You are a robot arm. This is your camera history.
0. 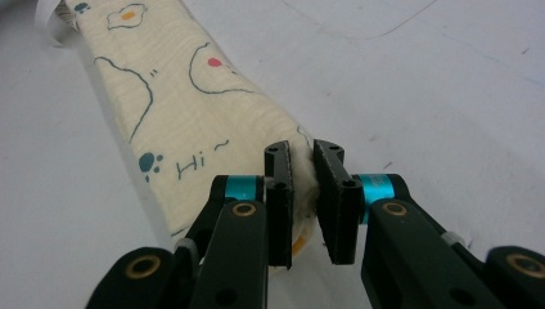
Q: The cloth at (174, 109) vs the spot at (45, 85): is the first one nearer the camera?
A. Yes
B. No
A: A
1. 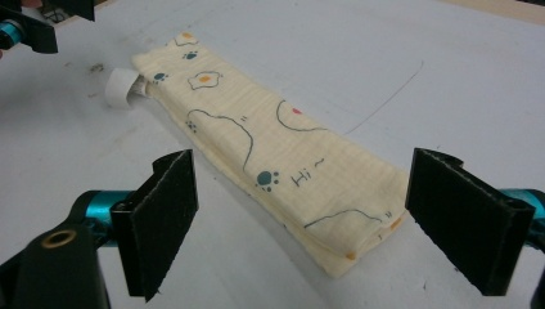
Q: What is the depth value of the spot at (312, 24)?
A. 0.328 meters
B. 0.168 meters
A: A
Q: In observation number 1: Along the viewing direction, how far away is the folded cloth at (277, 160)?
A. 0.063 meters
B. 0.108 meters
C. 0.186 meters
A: C
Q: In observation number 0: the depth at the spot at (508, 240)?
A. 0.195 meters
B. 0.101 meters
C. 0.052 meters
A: B
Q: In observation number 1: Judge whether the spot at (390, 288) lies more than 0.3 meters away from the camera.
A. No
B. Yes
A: A
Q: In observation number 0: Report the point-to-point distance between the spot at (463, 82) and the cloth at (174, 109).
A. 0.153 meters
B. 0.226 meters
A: A
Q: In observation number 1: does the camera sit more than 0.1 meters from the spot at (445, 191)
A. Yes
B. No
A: B
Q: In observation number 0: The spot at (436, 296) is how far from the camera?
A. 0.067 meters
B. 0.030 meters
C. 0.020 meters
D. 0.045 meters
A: D
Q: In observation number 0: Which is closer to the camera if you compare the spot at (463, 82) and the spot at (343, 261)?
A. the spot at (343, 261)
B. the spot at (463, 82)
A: A
